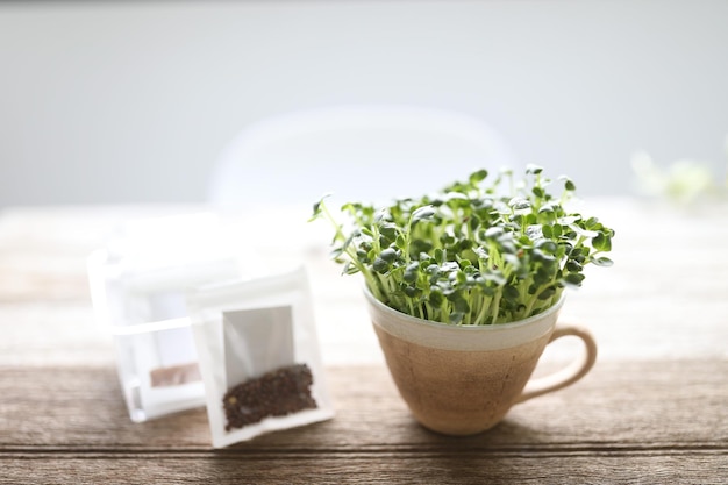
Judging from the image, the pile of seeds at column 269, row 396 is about 2.0 inches long.
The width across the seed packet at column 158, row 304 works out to 3.6 inches.
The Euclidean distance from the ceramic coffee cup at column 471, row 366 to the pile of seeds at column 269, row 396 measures 4.5 inches.
